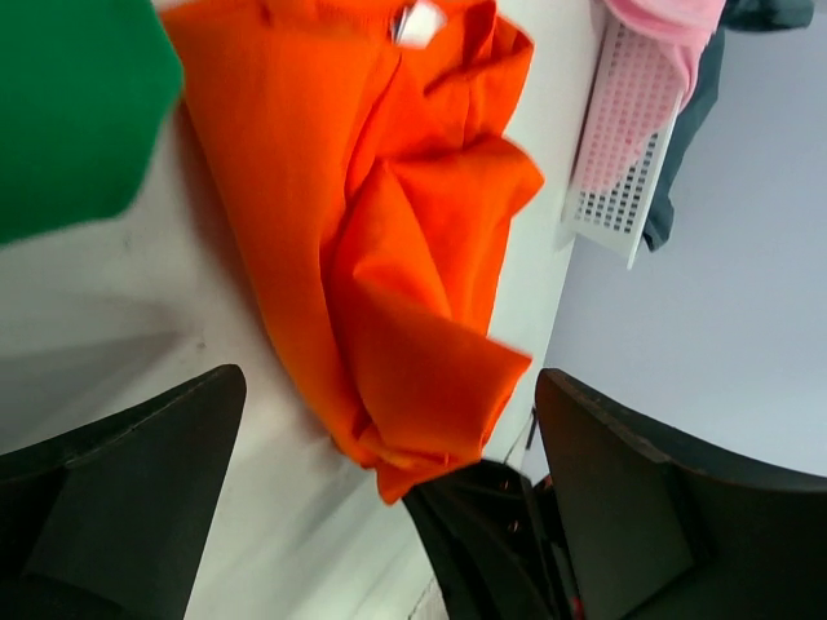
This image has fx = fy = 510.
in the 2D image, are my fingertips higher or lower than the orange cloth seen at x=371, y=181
Lower.
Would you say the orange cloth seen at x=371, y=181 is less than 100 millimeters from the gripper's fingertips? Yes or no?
Yes.
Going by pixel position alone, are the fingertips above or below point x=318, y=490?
Above.
